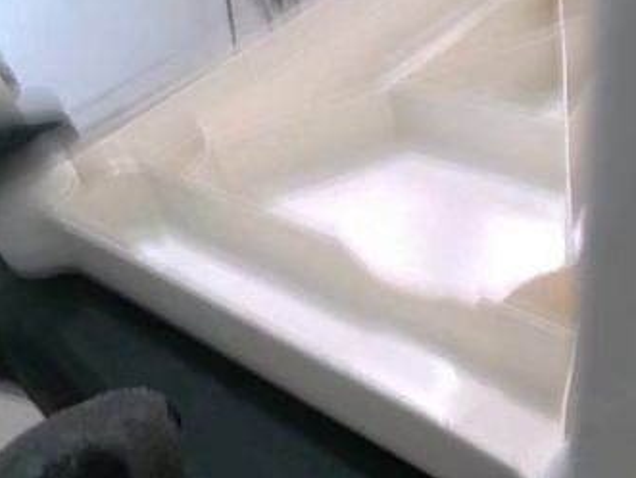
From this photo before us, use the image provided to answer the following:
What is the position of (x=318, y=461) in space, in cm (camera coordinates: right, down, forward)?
(0.0, 8.0, 27.3)

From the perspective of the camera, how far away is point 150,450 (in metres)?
0.090

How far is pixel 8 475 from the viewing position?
0.073 metres

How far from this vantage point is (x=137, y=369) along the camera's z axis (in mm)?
361

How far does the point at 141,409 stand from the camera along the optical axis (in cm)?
9.2

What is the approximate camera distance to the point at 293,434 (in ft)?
0.934

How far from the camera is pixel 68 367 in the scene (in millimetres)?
391

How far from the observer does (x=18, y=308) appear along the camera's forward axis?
461mm

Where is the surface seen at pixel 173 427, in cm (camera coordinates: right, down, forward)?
(-1.8, 2.4, 9.9)

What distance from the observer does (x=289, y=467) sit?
276 mm

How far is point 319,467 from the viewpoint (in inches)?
10.68
